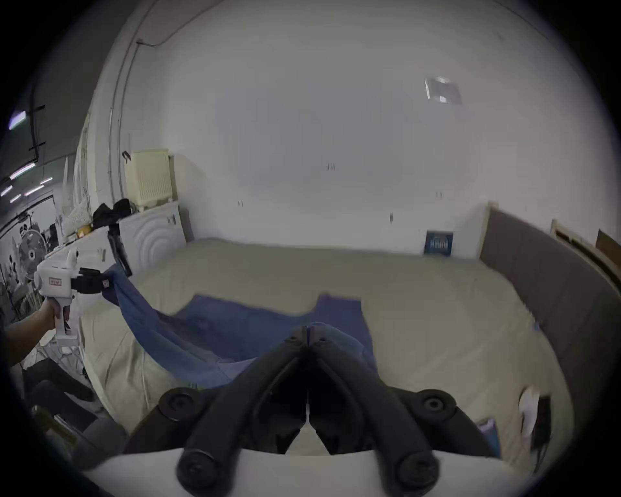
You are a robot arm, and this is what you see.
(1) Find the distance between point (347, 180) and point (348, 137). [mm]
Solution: They're about 241 millimeters apart.
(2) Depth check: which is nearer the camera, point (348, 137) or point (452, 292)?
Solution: Point (452, 292), I think.
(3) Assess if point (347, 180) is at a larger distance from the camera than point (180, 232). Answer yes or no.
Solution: No.
